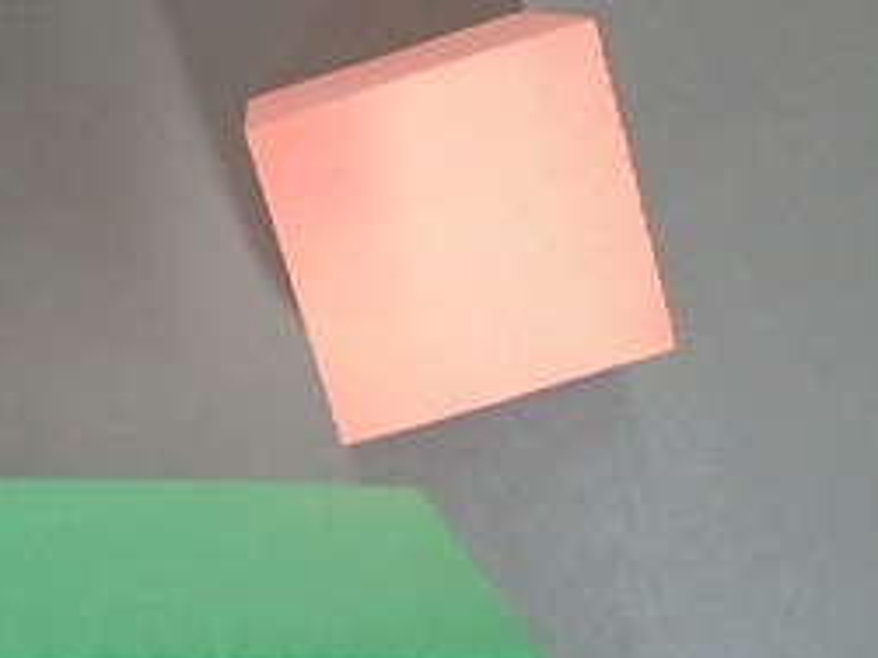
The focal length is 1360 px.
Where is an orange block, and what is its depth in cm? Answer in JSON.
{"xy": [445, 180], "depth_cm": 23.1}
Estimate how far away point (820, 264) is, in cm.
29.5
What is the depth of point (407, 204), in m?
0.232
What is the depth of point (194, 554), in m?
0.136
